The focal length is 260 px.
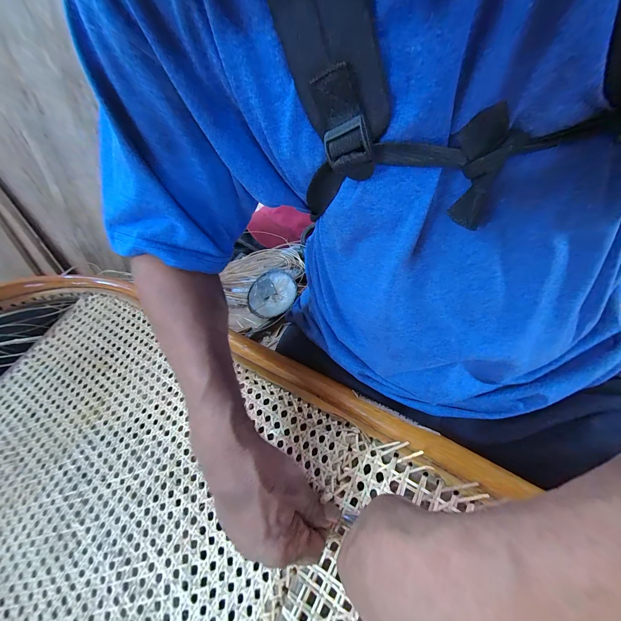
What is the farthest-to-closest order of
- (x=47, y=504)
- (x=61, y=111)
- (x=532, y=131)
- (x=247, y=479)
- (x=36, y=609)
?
(x=61, y=111), (x=47, y=504), (x=36, y=609), (x=247, y=479), (x=532, y=131)

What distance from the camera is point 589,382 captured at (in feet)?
0.755

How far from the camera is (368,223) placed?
8.07 inches

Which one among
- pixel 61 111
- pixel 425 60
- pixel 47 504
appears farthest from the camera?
pixel 61 111

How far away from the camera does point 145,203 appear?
0.703 feet

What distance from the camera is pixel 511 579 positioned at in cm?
8.8

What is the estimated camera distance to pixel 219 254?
0.883ft

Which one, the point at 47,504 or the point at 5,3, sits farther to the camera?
the point at 5,3

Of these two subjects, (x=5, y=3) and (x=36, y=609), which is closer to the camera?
(x=36, y=609)

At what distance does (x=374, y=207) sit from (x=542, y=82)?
3.89 inches

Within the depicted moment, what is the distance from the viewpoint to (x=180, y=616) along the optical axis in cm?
23.0

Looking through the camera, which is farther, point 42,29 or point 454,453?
point 42,29

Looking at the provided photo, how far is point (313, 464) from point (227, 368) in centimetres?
13.1

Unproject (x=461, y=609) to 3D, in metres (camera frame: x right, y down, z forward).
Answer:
(0.054, 0.106, 0.093)

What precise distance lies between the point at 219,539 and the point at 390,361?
0.235 m

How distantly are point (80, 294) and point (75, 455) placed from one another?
26.0cm

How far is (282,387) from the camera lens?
0.305m

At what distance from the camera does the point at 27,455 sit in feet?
1.124

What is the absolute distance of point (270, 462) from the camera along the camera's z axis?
192 mm

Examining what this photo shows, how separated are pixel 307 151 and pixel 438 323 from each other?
16.1cm

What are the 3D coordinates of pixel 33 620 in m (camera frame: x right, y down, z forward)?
(-0.274, 0.306, 0.258)

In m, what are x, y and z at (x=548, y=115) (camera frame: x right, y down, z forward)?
(0.122, -0.100, 0.135)

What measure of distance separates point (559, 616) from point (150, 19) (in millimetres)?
309
